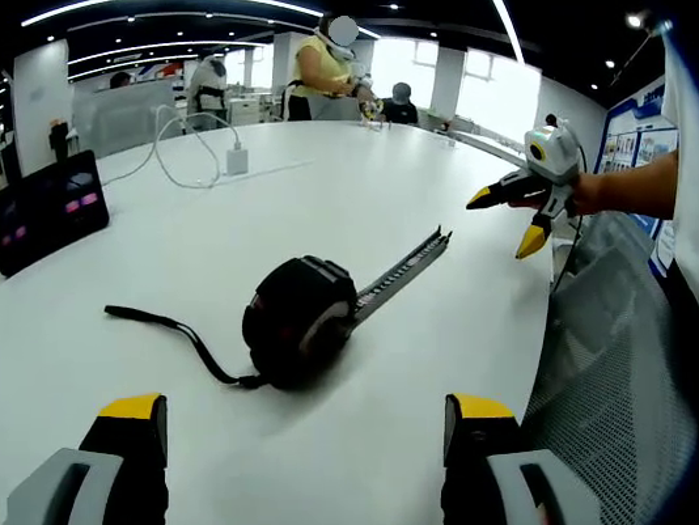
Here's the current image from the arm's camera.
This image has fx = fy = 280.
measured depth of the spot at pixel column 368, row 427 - 0.180 m.
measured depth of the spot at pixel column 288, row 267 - 0.174 m.
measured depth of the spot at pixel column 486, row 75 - 3.759 m.
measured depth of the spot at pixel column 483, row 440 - 0.072 m.
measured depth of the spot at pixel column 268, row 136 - 0.901 m.
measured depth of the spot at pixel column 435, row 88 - 4.486 m.
